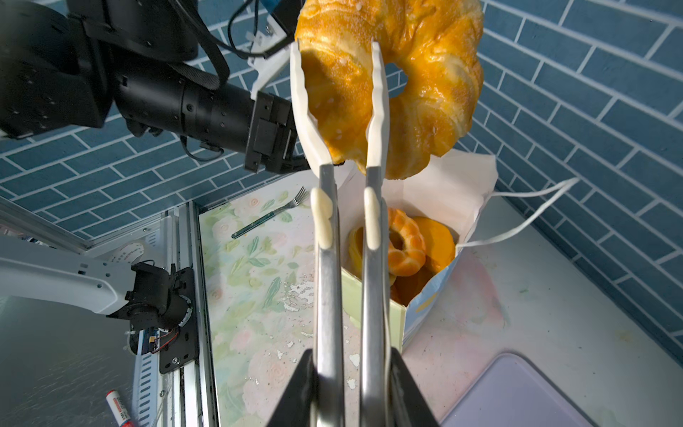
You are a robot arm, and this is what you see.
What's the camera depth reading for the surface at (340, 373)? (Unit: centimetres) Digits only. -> 7.0
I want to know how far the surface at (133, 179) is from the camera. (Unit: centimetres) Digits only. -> 58.9
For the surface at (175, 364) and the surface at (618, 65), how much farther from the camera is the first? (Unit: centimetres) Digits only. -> 12.6
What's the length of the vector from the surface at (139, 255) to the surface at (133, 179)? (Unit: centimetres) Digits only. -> 18.0
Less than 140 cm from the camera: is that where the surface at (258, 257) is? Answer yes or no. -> yes
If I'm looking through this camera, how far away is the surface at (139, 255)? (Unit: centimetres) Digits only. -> 55.6
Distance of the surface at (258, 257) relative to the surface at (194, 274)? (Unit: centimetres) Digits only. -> 15.4
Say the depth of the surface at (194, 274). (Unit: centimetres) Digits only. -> 56.7
